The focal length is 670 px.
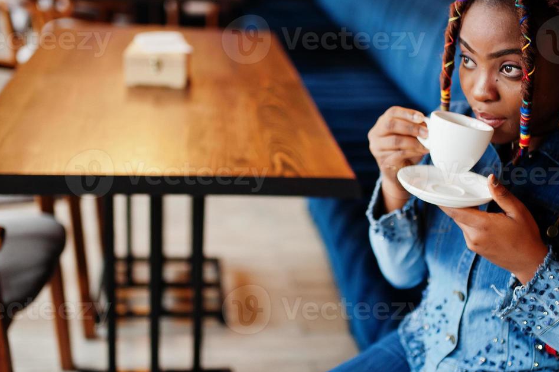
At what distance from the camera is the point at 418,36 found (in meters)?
2.74

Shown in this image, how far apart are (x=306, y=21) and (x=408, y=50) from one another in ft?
5.47

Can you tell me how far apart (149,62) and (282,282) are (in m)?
1.05

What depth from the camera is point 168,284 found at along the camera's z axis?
7.66 ft

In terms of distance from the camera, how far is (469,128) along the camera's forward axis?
0.91 meters

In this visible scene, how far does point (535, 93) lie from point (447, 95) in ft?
0.56

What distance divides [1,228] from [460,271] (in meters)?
0.85

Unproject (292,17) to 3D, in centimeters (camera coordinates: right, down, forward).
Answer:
(9, -113, 452)

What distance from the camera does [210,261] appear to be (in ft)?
8.22

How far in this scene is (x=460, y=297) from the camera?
1.08 m

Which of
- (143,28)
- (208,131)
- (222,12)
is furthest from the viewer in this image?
(222,12)

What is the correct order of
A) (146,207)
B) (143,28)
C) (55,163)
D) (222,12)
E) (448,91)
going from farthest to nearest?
(222,12)
(146,207)
(143,28)
(55,163)
(448,91)

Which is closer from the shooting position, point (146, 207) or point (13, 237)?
point (13, 237)

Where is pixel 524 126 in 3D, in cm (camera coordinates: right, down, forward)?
(33, -8, 91)

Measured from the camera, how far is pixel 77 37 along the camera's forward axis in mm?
2229

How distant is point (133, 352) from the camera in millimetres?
2061

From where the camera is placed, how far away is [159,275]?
1.51 m

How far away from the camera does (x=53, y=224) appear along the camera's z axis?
5.56 ft

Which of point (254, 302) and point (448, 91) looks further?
point (254, 302)

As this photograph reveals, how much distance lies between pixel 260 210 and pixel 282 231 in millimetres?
225

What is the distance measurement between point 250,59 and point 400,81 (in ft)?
3.52

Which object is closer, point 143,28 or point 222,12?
point 143,28

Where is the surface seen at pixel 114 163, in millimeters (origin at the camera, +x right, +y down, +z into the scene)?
(-307, -41, 1258)
